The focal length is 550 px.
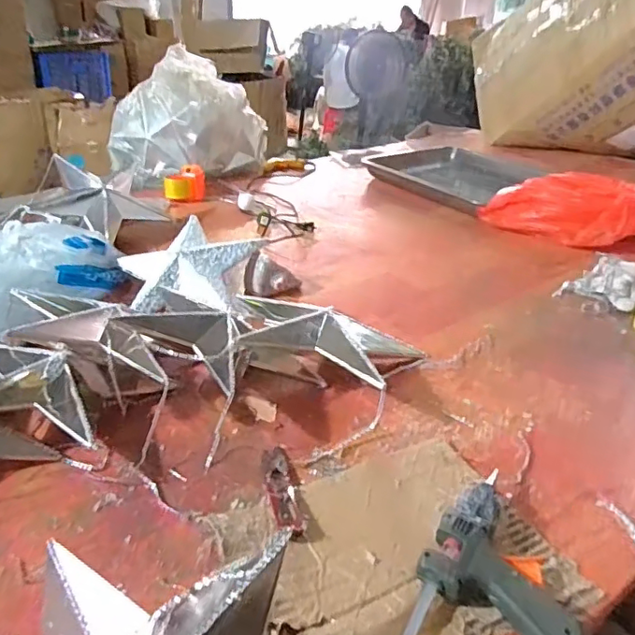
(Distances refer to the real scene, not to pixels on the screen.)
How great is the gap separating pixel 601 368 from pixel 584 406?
3.57 inches

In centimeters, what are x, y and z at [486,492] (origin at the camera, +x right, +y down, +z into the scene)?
(14.3, 14.8, 51.4)

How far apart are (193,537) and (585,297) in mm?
685

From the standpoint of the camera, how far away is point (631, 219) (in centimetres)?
102.8

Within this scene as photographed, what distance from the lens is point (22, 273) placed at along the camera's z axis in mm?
783

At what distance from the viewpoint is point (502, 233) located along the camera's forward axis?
1.153m

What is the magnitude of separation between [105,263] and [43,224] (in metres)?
0.178

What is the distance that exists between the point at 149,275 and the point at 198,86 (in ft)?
2.302

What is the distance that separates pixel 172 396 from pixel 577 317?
1.919 feet

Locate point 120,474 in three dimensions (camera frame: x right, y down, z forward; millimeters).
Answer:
(-202, 157, 565)

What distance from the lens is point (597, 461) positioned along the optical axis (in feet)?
1.970

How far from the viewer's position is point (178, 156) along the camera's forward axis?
1438 mm

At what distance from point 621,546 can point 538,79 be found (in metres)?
1.518

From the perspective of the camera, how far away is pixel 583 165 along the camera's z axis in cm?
171.5

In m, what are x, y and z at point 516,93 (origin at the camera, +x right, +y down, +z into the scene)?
(0.621, -0.711, 1.744)

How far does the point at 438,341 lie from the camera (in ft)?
2.584

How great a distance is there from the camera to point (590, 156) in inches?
66.86

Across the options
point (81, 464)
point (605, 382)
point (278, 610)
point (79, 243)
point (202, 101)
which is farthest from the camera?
point (202, 101)

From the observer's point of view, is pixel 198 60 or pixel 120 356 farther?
pixel 198 60

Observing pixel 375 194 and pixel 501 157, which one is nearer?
pixel 375 194

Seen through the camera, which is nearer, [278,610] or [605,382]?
[278,610]

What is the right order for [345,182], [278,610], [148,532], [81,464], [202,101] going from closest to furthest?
1. [278,610]
2. [148,532]
3. [81,464]
4. [202,101]
5. [345,182]

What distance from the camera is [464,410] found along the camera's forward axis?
66.2 cm
